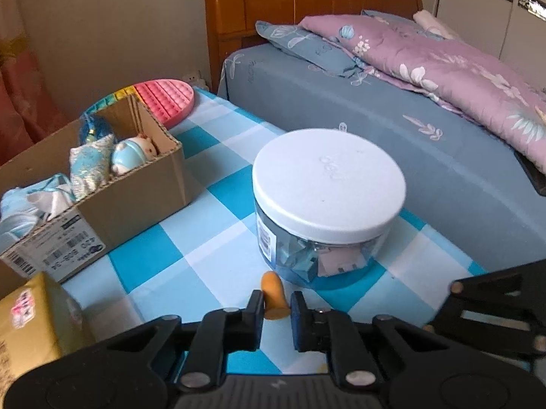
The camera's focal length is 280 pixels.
Q: Is the white lid's width under 7 centimetres?
A. Yes
B. No
A: B. No
Q: What's the straight distance from the white lid near (328, 185) over to the cardboard box near (141, 197)?
A. 64 centimetres
B. 137 centimetres
C. 14 centimetres
D. 30 centimetres
A: C. 14 centimetres
